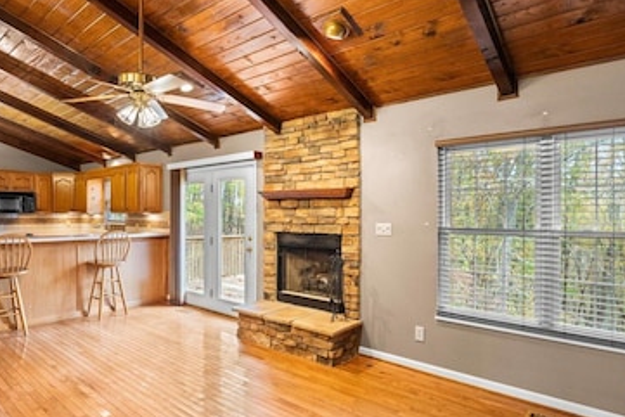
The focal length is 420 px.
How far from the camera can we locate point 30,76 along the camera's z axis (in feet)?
15.6

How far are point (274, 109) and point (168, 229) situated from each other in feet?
9.21

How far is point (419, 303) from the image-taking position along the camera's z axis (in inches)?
143

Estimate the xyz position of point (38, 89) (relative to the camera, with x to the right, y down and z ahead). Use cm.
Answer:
(-323, -140, 490)

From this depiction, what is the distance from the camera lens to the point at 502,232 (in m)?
3.24

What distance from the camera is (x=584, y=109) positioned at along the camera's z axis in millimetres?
2848

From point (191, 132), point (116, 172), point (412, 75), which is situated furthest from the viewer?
point (116, 172)

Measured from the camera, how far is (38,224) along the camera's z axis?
7949mm

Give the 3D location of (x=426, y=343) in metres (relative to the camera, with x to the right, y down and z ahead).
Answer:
(0.99, 1.17, 3.59)

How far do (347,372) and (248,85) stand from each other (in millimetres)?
2858

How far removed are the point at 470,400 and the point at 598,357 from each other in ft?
2.95

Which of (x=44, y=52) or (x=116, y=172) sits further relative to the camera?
(x=116, y=172)

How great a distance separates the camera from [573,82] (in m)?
2.89

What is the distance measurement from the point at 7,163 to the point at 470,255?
866cm

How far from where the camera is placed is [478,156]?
3.38 metres

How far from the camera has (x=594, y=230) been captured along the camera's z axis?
111 inches

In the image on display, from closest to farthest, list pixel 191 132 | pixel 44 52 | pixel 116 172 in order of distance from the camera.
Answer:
pixel 44 52 < pixel 191 132 < pixel 116 172

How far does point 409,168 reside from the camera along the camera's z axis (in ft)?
12.2

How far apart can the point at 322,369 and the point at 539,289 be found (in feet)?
6.09

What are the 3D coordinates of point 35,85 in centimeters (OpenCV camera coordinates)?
(-321, -142, 481)

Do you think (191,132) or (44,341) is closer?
(44,341)

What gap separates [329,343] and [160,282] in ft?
11.7

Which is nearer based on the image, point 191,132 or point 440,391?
point 440,391
